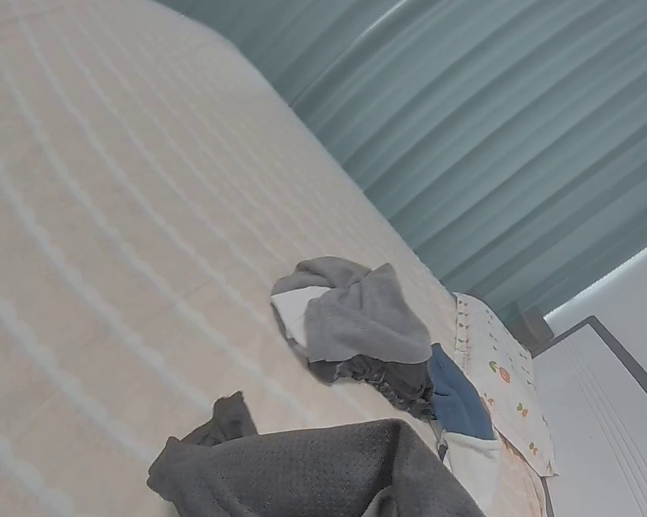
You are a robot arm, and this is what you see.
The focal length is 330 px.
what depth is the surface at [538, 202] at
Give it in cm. about 137.6 centimetres
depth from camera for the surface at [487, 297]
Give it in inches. about 62.2 inches
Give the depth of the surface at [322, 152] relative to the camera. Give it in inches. about 51.5 inches
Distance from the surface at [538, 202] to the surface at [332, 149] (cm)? about 105.6 centimetres
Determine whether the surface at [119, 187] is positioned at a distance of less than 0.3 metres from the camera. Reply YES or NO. NO
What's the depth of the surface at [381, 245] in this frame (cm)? about 106.4 centimetres
